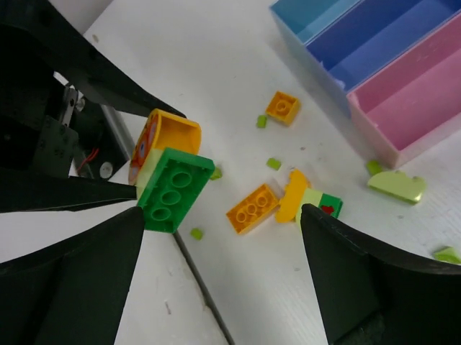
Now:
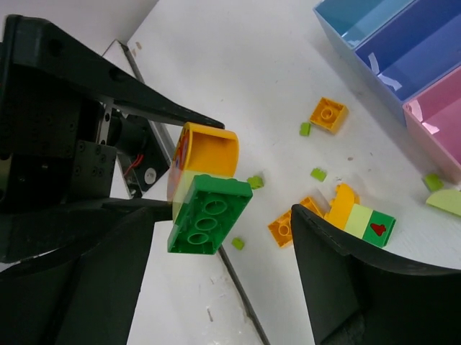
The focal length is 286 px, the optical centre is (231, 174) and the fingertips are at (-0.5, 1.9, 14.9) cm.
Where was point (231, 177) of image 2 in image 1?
[195, 155]
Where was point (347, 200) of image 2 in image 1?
[300, 185]
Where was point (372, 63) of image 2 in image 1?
[321, 59]
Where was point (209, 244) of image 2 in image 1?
[170, 223]
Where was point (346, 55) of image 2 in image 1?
[299, 52]
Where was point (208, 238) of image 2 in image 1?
[170, 214]
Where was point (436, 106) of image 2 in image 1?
[375, 99]
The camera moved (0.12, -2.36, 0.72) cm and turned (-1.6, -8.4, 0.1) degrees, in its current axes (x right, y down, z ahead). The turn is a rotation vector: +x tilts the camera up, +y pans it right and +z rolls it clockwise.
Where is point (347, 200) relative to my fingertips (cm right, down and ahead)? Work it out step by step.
Match in image 1: (300, 185)
Lens distortion: small
Corrected for the turn = (300, 185) rotated by (1.6, 8.4, -0.1) degrees = (346, 177)
Disparity in y = 177 - 200 = -23 px
Pixels from centre = 177 - 174 = 3 px
Depth = (focal length * move down - pixels from centre * move ahead) / disparity = (286 * (-2.36) - 3 * 0.72) / (-23) = (-674.96 - 2.16) / (-23) = -677.12 / (-23) = 29.4 cm
Right of the camera = (x - centre x) * depth / focal length = (347 - 231) * 29.4 / 286 = 11.9 cm
Down from the camera = (y - centre y) * depth / focal length = (200 - 174) * 29.4 / 286 = 2.7 cm
From the fingertips = (right, down, depth) - fingertips = (11.9, 2.7, 29.4) - (-0.5, 1.9, 14.9) = (12.4, 0.8, 14.5) cm
Between the fingers? no
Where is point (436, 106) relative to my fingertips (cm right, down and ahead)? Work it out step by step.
Match in image 1: (375, 99)
Lens distortion: small
Corrected for the turn = (375, 99) rotated by (1.6, 8.4, -0.1) degrees = (434, 83)
Disparity in y = 83 - 106 = -23 px
Pixels from centre = 83 - 174 = -91 px
Depth = (focal length * move down - pixels from centre * move ahead) / disparity = (286 * (-2.36) - (-91) * 0.72) / (-23) = (-674.96 - (-65.52)) / (-23) = -609.44 / (-23) = 26.5 cm
Right of the camera ~ 19.3 cm
Down from the camera ~ -6.5 cm
From the fingertips = (right, down, depth) - fingertips = (19.3, -6.5, 26.5) - (-0.5, 1.9, 14.9) = (19.8, -8.4, 11.6) cm
Between the fingers? no
